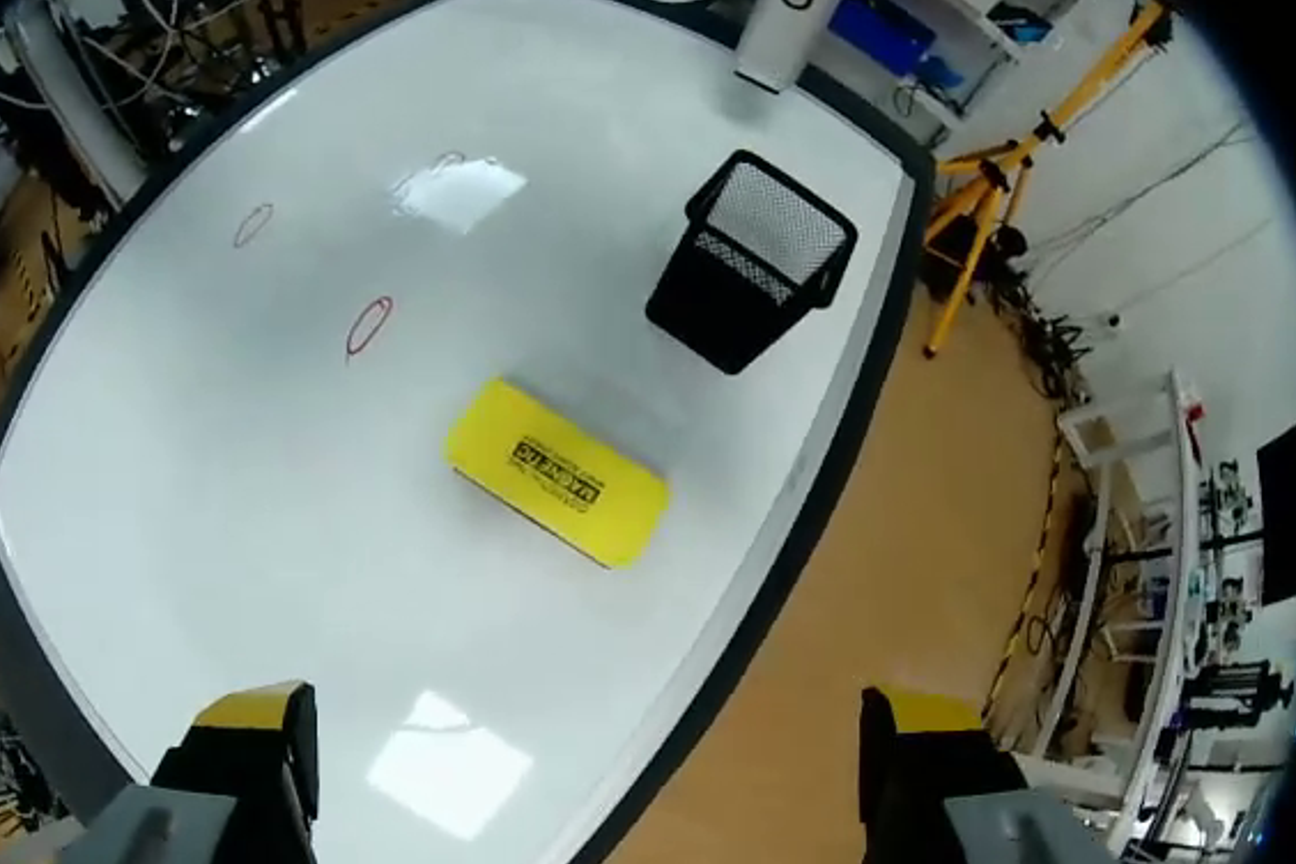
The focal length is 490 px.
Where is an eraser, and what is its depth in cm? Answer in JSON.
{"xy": [554, 476], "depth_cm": 23.2}
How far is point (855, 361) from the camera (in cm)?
30.5
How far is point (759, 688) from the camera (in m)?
1.045
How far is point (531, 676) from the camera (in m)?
0.238
